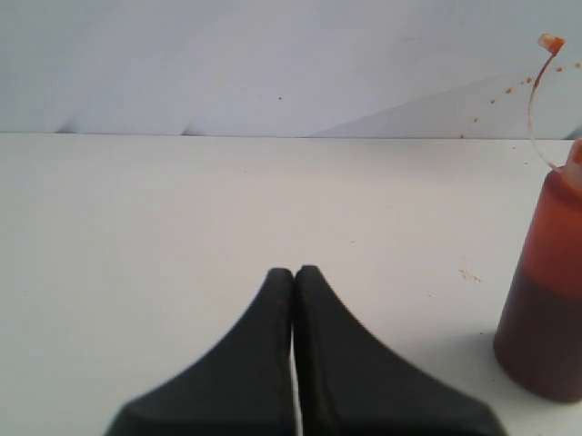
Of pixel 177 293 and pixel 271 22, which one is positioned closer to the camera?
pixel 177 293

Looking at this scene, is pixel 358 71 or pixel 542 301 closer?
pixel 542 301

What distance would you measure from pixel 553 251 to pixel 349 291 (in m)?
0.171

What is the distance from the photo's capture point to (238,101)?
645mm

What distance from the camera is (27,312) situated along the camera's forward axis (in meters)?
0.369

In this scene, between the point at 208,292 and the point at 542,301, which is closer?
the point at 542,301

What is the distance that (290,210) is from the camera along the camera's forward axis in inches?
19.82

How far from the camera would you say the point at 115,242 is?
45.3cm

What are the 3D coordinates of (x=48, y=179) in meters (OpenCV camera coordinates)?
(-0.302, -0.023, 0.567)

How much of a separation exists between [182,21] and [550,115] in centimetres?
53.3

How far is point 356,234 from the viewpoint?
18.25 inches

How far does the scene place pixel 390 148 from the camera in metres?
0.648

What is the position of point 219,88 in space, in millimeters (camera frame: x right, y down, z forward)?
(-98, -155, 634)

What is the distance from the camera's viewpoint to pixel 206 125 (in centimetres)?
67.0

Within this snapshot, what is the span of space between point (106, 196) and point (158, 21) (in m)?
0.237

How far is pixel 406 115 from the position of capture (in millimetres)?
655

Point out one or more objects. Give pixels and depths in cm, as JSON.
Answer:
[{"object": "bottle", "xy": [546, 291], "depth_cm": 26.9}]

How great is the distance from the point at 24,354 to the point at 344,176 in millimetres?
386
